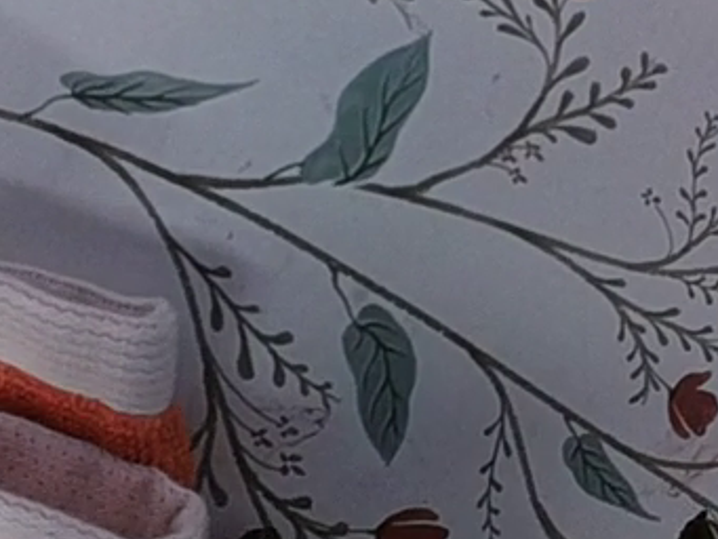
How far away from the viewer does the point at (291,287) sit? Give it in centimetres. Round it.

I'd say 10 cm.

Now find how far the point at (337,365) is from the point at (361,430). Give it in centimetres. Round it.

Estimated: 1 cm.

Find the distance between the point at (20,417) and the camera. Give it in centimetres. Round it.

Depth: 9 cm.

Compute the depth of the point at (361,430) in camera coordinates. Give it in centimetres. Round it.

About 11 cm.

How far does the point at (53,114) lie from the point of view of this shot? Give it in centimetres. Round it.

10 cm or so.

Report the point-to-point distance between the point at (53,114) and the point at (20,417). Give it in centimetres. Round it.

Estimated: 4 cm.

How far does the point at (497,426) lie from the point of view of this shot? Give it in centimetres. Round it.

About 11 cm from the camera.

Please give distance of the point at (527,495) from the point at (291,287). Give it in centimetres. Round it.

Roughly 5 cm.

